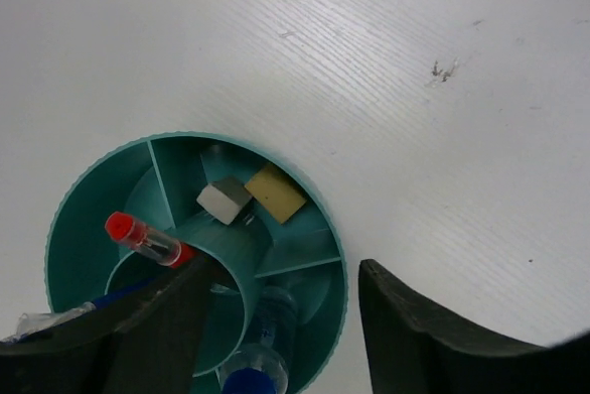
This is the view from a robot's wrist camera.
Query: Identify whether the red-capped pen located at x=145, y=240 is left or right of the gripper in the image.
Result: left
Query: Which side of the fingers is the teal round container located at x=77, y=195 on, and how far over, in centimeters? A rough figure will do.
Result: left by 10 centimeters
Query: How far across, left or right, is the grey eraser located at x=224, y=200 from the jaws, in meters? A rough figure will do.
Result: left by 0.03 meters
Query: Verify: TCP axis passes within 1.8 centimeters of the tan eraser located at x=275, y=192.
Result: no
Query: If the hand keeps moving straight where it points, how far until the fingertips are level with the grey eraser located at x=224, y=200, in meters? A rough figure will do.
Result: 0.05 meters
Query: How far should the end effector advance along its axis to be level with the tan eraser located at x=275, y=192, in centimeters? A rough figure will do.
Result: 8 centimeters
